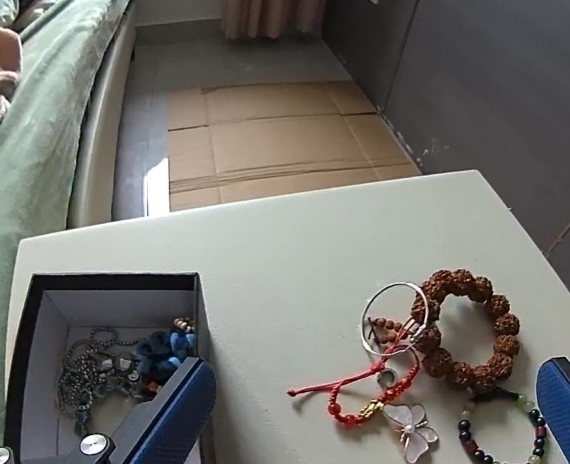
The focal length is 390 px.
the off-white table @ <308, 250> ↔ the spot at pixel <116, 324> distance ... 5.8 in.
distance from the spot at pixel <137, 369> to the black jewelry box @ <52, 295> ... 2.7 in.
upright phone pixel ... Not in view.
measured distance the spot at pixel <180, 445> to the butterfly pendant @ <413, 432> ... 6.5 in.
